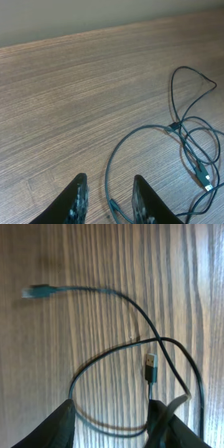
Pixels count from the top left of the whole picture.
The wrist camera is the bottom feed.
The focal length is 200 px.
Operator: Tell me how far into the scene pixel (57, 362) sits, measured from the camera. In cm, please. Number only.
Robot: 21.9
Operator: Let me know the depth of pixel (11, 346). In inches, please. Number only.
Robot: 8.5
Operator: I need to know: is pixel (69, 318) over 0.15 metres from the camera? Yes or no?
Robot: yes
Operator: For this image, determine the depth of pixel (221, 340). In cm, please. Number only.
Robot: 21.5
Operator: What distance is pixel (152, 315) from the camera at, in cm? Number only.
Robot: 21.1
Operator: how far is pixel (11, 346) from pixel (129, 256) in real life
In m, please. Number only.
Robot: 0.155
